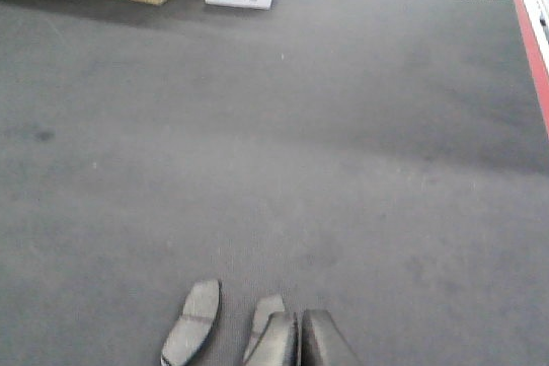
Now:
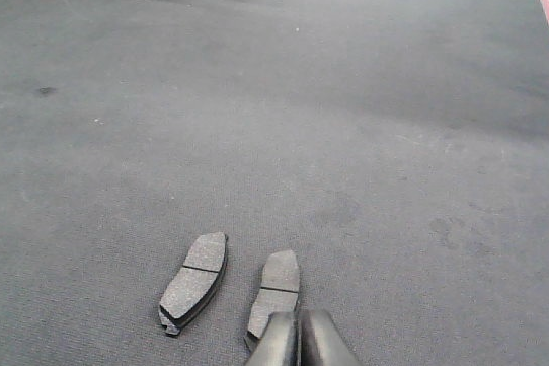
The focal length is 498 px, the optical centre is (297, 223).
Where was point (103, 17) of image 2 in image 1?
[96, 51]
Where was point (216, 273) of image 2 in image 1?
[211, 320]
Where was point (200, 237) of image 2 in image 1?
[196, 285]
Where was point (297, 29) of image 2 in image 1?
[282, 57]
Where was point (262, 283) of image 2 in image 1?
[253, 328]
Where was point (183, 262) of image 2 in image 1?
[181, 310]
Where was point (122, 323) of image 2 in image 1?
out of view
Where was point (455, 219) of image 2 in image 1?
[428, 256]
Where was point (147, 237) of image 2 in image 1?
[147, 286]
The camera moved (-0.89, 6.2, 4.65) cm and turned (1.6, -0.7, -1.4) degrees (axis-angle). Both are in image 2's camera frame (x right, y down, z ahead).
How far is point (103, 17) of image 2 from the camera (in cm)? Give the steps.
Same point in image 1: (96, 51)
Lens distortion: small
Without the rotation = (96, 51) rotated by (-1.6, 0.7, 1.4) degrees = (109, 62)
Parallax in y = 62 - 17 = 45 px
Pixels from centre = 62 - 223 = -161 px
Depth = (focal length * move down - pixels from centre * move ahead) / parallax = (498 * 6.2 - (-161) * 4.65) / 45 = (3087.6 - (-748.65)) / 45 = 3836.25 / 45 = 85.2 cm
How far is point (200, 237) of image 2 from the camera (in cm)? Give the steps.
Same point in image 1: (196, 285)
Lens distortion: small
Without the rotation = (196, 285) rotated by (-1.6, 0.7, 1.4) degrees = (200, 297)
Parallax in y = 297 - 237 = 60 px
Pixels from centre = 297 - 223 = 74 px
Depth = (focal length * move down - pixels from centre * move ahead) / parallax = (498 * 6.2 - 74 * 4.65) / 60 = (3087.6 - 344.1) / 60 = 2743.5 / 60 = 45.7 cm
